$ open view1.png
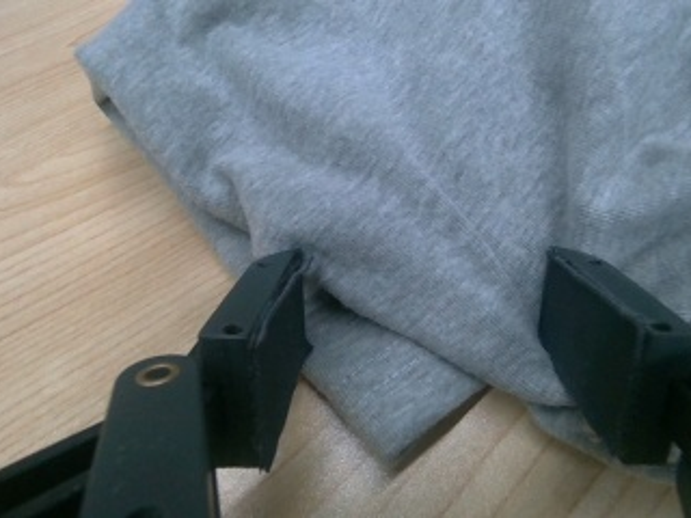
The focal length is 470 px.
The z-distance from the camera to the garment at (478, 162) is 3.7 inches.
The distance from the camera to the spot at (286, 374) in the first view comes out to 3.2 inches.
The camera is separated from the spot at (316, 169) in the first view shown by 3.8 inches.
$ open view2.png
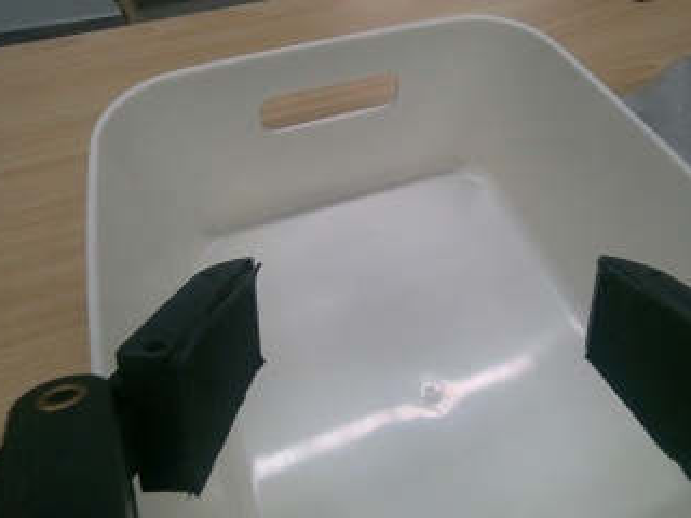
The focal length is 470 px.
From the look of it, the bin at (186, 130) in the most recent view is 8.3 inches from the camera.
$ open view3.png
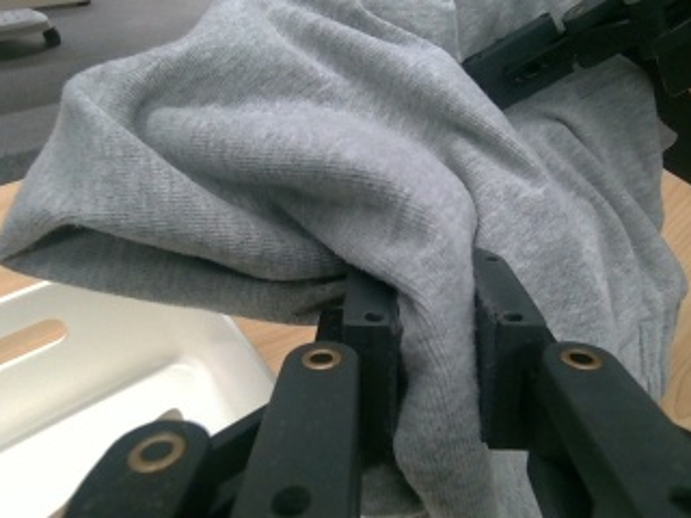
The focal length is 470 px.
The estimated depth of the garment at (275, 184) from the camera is 3.6 inches.
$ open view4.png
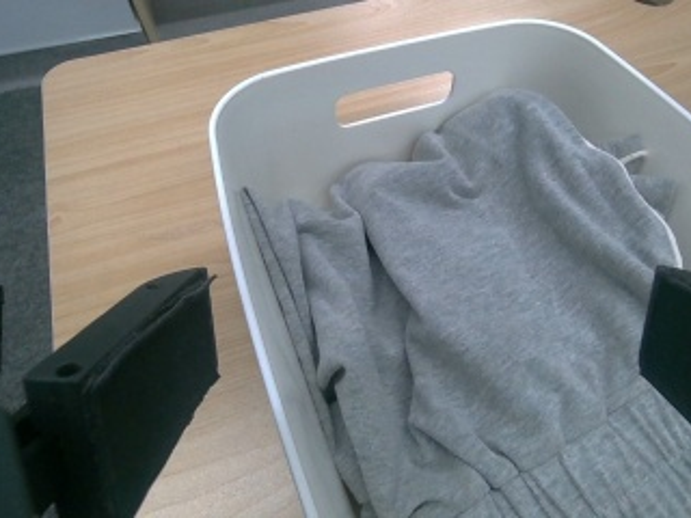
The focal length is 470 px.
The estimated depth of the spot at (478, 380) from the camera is 7.2 inches.
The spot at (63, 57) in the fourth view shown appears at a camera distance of 54.1 inches.
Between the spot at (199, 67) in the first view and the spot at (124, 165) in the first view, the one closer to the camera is the spot at (199, 67) in the first view.
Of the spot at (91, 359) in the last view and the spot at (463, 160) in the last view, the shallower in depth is the spot at (91, 359) in the last view.
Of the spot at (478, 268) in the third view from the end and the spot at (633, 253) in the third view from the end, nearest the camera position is the spot at (633, 253) in the third view from the end.
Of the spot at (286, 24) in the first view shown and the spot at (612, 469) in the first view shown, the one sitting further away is the spot at (286, 24) in the first view shown.
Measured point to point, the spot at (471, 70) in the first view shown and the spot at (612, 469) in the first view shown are 3.5 inches apart.
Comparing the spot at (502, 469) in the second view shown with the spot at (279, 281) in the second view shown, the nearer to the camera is the spot at (502, 469) in the second view shown.
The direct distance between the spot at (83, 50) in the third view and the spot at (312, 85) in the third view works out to 76.7 inches.
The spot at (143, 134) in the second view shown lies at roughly 7.8 inches from the camera.
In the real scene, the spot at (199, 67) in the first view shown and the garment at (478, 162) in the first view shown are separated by 2.6 inches, point to point.
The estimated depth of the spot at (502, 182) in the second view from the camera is 10.8 inches.
